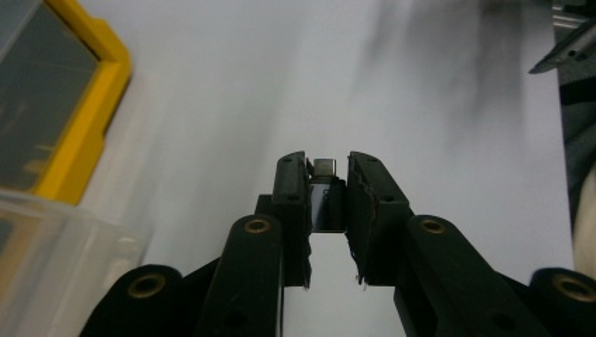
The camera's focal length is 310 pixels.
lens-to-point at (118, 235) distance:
8.4 in
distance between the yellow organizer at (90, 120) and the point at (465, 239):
9.7 in
